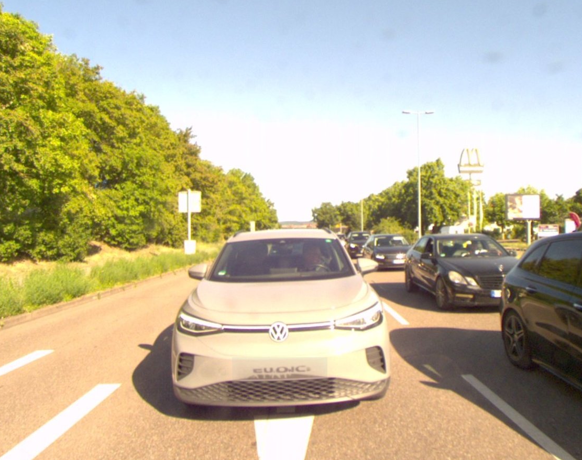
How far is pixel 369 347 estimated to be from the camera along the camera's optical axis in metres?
3.80

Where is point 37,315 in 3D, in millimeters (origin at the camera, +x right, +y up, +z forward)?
(-5275, -1788, 10012)

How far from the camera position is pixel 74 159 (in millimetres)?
20554

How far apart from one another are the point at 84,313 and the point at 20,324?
2040mm

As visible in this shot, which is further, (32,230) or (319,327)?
(32,230)

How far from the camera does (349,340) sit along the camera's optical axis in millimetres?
3734

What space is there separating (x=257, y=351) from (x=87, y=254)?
21.1 meters

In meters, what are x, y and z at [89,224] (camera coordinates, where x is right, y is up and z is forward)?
(-9.18, 0.24, 21.99)

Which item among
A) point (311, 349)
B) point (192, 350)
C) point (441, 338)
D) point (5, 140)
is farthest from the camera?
point (5, 140)

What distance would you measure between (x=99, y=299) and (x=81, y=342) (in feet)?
16.4

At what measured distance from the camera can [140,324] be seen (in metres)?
9.63

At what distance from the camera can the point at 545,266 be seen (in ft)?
16.1

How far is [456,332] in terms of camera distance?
7.63 metres

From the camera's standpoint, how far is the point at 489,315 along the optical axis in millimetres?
9101

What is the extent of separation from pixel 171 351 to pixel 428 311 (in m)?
6.93

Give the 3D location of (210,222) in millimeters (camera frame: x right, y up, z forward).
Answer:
(-9413, 827, 56144)

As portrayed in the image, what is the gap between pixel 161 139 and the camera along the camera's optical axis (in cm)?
3448

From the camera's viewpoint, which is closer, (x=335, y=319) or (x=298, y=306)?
(x=335, y=319)

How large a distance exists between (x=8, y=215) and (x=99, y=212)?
529 cm

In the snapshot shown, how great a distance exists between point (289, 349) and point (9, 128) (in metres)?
14.4

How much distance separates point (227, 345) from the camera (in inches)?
143

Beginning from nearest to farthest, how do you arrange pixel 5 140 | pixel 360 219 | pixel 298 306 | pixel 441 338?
pixel 298 306 < pixel 441 338 < pixel 5 140 < pixel 360 219

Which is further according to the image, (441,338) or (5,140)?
(5,140)
